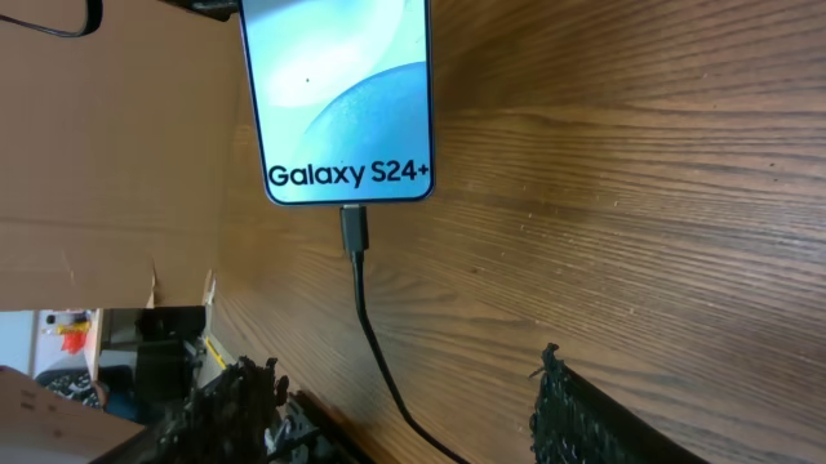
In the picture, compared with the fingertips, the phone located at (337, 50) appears higher.
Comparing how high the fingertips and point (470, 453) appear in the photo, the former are higher.
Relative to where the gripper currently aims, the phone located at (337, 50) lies 29 mm to the left and 67 mm up.
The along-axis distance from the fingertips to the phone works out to 110 mm.
